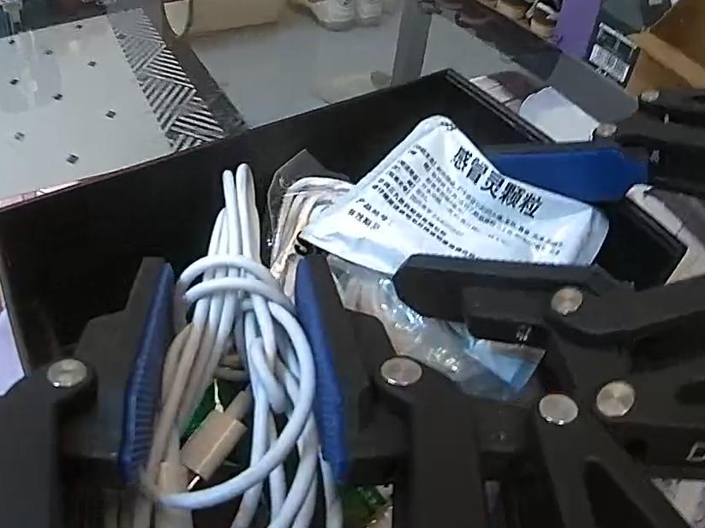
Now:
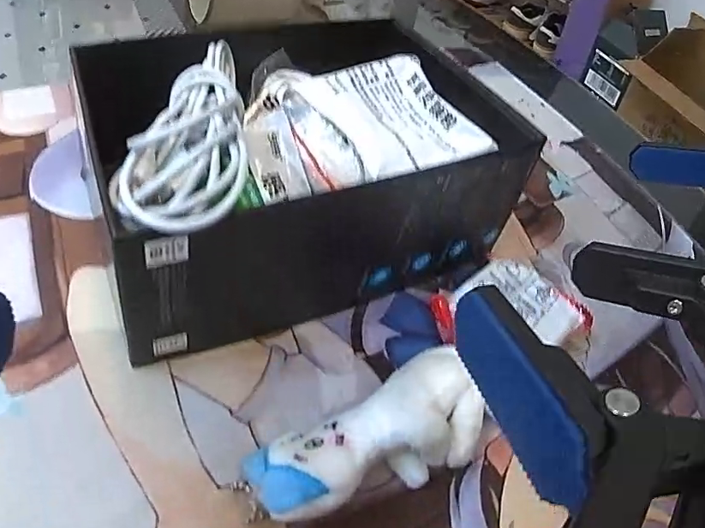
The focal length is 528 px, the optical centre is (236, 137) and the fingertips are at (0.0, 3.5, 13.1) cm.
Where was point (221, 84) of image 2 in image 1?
[257, 286]
